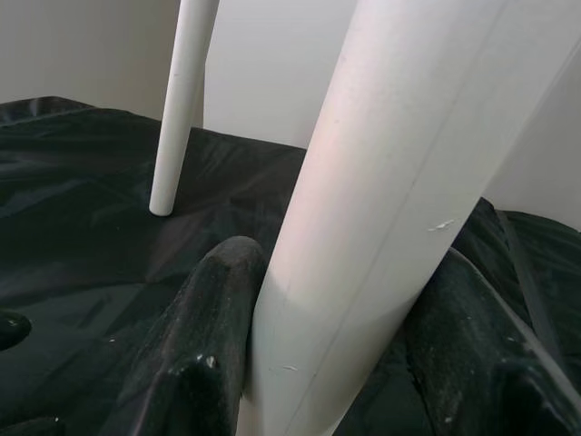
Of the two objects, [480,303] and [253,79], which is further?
[253,79]

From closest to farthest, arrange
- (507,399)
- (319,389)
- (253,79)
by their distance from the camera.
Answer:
(507,399), (319,389), (253,79)

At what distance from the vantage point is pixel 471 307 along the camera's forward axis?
63 mm

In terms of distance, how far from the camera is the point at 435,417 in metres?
0.065

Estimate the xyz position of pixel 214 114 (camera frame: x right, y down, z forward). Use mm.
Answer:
(-117, -153, 579)

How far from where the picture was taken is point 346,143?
0.060 m

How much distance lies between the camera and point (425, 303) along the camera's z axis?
0.235 feet

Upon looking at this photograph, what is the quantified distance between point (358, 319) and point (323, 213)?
0.069 feet

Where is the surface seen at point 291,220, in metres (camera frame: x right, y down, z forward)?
(0.000, 0.001, 0.069)

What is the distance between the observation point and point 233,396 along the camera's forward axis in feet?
0.212

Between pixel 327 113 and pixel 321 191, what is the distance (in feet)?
0.044

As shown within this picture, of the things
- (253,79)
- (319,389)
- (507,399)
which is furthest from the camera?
(253,79)

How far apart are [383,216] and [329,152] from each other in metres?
0.014

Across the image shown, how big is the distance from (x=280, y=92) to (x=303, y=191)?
19.82 inches

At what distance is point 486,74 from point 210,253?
5.9 centimetres

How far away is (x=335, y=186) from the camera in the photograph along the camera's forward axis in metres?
0.062

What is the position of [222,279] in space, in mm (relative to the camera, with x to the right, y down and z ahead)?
(-13, 13, 70)

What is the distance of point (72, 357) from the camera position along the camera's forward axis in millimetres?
173

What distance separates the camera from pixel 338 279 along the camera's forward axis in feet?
0.213

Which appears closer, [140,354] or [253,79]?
[140,354]

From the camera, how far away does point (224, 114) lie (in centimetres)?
57.5

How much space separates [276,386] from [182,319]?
27mm

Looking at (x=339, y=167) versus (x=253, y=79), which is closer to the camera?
(x=339, y=167)
